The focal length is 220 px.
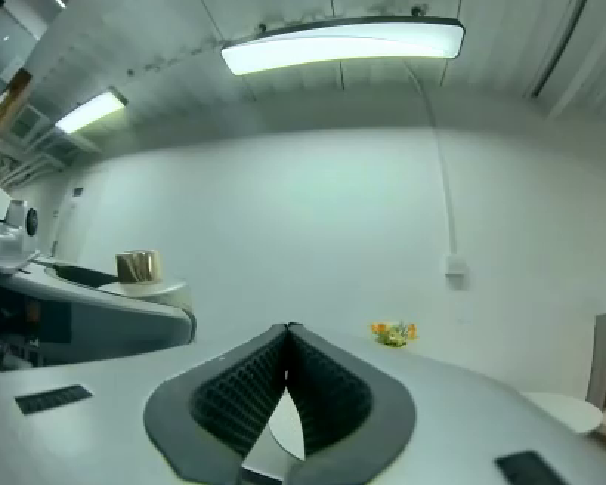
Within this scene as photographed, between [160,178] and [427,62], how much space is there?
2.12 m

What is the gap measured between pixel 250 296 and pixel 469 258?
114.5 cm

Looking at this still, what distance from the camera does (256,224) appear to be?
126.1 cm

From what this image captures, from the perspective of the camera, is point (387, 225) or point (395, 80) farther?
point (395, 80)

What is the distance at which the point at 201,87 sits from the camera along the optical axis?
1.36 meters

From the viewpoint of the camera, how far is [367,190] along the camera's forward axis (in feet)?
3.87

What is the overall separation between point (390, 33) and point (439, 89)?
2.668 ft

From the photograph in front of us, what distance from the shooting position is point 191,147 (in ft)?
4.95

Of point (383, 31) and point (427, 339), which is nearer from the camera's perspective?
point (383, 31)

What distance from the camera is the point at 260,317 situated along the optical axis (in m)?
1.15

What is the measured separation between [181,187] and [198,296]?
2.576 ft

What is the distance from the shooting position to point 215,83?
52.39 inches

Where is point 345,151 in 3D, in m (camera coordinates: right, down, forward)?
(0.257, -0.537, 1.254)

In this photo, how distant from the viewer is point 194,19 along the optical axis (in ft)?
2.75

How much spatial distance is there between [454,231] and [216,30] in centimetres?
178.3

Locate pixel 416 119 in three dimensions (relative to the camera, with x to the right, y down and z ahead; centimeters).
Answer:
(73.4, -76.2, 121.1)

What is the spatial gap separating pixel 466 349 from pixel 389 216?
767 millimetres

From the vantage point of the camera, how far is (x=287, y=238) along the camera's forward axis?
1.21m

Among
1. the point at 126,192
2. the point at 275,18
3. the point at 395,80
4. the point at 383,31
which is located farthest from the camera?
the point at 126,192

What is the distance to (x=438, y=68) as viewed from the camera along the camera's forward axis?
111.5 centimetres

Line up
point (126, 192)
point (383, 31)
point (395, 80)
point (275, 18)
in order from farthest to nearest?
point (126, 192), point (395, 80), point (275, 18), point (383, 31)

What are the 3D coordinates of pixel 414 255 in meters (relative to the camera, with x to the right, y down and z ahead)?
(0.553, 0.072, 1.065)

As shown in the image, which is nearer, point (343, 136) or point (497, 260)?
point (497, 260)
